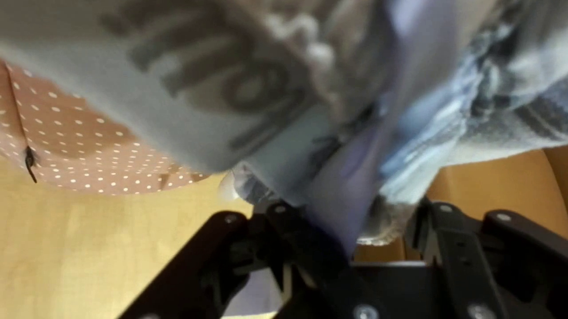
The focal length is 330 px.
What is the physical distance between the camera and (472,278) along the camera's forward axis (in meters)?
0.080

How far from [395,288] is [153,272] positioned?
0.398 m

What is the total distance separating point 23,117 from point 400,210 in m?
0.255

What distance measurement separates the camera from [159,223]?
429mm

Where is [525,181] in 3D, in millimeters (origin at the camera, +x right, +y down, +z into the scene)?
(576, 53, 783)

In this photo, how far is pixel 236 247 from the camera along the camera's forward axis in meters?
0.110

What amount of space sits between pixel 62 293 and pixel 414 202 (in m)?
0.417

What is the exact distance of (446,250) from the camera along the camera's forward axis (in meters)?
0.093

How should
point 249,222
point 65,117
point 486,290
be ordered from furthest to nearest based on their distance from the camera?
point 65,117 > point 249,222 > point 486,290

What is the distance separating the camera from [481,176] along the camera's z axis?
0.715 m

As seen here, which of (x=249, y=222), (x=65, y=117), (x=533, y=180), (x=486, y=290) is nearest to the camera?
(x=486, y=290)

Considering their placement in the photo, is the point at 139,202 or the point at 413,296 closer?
the point at 413,296

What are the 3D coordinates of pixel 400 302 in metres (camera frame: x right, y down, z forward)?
(0.029, 0.036, 0.082)

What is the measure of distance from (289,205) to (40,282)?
385 millimetres

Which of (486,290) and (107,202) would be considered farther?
(107,202)

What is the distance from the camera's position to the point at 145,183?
34.5 cm

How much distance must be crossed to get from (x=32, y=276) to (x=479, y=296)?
1.474ft

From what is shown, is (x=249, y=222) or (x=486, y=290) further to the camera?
(x=249, y=222)

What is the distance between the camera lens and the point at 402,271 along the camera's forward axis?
0.094 meters

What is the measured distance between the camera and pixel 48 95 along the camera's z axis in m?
0.206

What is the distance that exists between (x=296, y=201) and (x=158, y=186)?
283 millimetres

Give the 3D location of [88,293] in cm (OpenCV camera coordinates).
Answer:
(-23.2, 15.6, 38.2)

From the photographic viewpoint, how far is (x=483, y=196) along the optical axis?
2.293 ft
